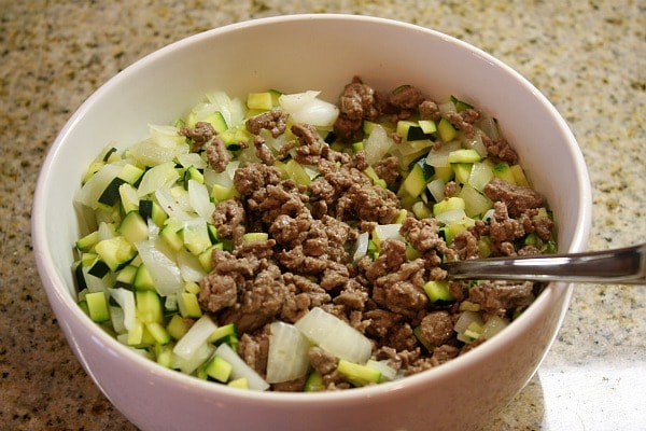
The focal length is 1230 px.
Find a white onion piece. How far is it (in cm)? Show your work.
Position in the image: (335, 335)
Edge pixels: (302, 317), (369, 356)
Span in pixels = sqrt((369 - 302)**2 + (356 - 317)**2) = 78 px
True span ~ 3.1 cm
Distance from the camera = focal length * true span / span in pixels = 1230 * 3.1 / 78 = 48.9 cm
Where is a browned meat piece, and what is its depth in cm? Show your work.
Position in the image: (502, 295)
Edge pixels: (468, 296), (533, 294)
Span in pixels = sqrt((533 - 468)**2 + (296 - 294)**2) = 65 px
True span ~ 2.6 cm
Distance from the camera = focal length * true span / span in pixels = 1230 * 2.6 / 65 = 49.2 cm
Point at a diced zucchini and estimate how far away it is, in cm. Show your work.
Position in the image: (359, 373)
Edge pixels: (337, 366), (380, 380)
Span in pixels = sqrt((380 - 337)**2 + (380 - 366)**2) = 45 px
True span ~ 1.8 cm
Distance from the camera = focal length * true span / span in pixels = 1230 * 1.8 / 45 = 49.2 cm
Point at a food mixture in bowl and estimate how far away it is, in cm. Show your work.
Position in the image: (306, 236)
Edge pixels: (80, 255), (551, 220)
Span in pixels = sqrt((551 - 80)**2 + (255 - 220)**2) = 472 px
True span ~ 20.4 cm
Distance from the camera = focal length * true span / span in pixels = 1230 * 20.4 / 472 = 53.2 cm
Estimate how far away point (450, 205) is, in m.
0.548
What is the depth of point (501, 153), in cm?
56.8
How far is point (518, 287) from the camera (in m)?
0.496
